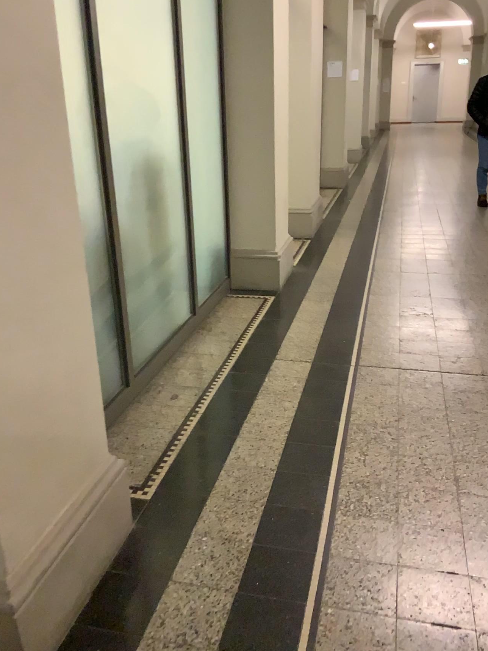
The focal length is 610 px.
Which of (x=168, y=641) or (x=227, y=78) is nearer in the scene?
(x=168, y=641)

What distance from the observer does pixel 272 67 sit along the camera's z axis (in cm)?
395

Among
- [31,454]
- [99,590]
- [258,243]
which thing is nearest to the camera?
[31,454]

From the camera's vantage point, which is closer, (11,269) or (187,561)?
(11,269)

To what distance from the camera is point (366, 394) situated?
113 inches

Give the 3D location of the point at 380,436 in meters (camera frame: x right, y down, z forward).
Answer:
(0.56, 0.46, 2.50)

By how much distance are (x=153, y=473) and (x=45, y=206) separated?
3.86 feet

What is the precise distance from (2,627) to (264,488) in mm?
1000

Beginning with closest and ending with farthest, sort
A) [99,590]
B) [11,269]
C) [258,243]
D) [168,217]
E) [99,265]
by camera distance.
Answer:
[11,269], [99,590], [99,265], [168,217], [258,243]

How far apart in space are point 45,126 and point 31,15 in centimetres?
24

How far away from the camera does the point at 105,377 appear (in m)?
2.65

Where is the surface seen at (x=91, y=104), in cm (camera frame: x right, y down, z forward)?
(-56, -81, 220)

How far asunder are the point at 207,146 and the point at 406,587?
10.1ft

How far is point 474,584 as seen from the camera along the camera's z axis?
1.73 metres

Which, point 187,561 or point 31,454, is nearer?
point 31,454

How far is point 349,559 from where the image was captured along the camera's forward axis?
6.03ft

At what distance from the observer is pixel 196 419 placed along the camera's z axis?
266 cm

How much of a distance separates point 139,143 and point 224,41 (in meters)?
1.62

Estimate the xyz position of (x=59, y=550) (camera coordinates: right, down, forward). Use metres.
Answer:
(-0.47, 0.58, 1.56)

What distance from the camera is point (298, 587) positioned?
5.69ft

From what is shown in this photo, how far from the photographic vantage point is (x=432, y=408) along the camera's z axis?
8.85 feet

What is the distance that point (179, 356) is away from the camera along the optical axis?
10.8ft

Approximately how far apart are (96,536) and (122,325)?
111 centimetres
